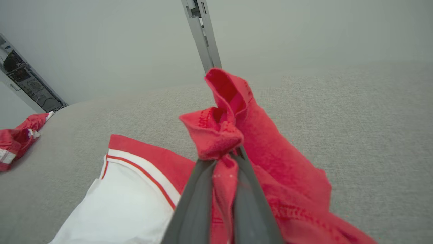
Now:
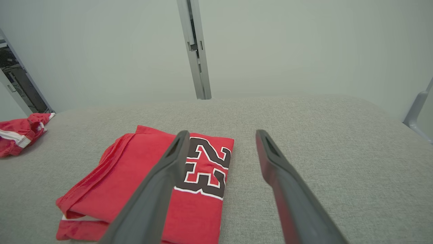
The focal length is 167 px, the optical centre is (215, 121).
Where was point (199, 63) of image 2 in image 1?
[204, 34]
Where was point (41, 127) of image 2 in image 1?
[31, 134]
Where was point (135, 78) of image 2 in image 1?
[135, 60]
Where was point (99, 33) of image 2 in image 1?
[86, 12]
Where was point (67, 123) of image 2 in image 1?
[58, 126]
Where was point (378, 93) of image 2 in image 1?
out of view
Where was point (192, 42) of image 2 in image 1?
[192, 6]
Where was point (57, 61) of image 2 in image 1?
[53, 51]
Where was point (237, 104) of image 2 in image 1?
[253, 87]
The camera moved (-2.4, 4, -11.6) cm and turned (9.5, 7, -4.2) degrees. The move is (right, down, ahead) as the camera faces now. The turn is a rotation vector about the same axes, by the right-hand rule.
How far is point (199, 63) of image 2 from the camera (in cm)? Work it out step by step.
Same point in image 1: (204, 34)
Lens distortion: small
With the camera's turn undone = (204, 34) rotated by (-9.5, -7, 4.2) degrees = (190, 65)
Parallax in x = 190 - 199 = -9 px, too small to triangulate
Depth by eye ≈ 75.3 cm
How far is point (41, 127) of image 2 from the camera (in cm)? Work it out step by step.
Same point in image 1: (31, 134)
Lens distortion: too large to triangulate
Depth by eye ≈ 44.1 cm
